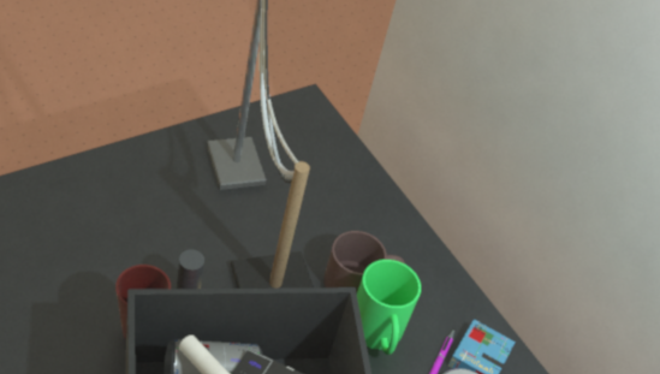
Question: Quick one: the spot at (x=34, y=131) nearer the lens than the mug at (x=354, y=257)? Return a boolean.
Answer: false

Question: Camera-to-box at (x=482, y=351) range? In centimeters, please. Roughly is fine.
Answer: 142 cm

Question: Identify whichever of the spot at (x=336, y=173) and the pen at (x=440, y=358) lies farther from the camera.
Answer: the spot at (x=336, y=173)

Question: In this picture, how far from the camera is the spot at (x=249, y=269)? In centimeters, please. Roughly is fine.
Answer: 147 cm

Question: how far away is the spot at (x=263, y=110) from the camera in this shot
In centimeters, please. Roughly is fine.
Answer: 141 cm

Question: Estimate, in the real 3D scene, the distance from the pen at (x=440, y=358) to the box at (x=482, y=351). In centimeters, please. Roughly is fine.
Answer: 6 cm

Question: More than 90 cm between the camera and the spot at (x=200, y=334)? Return a boolean.
Answer: true

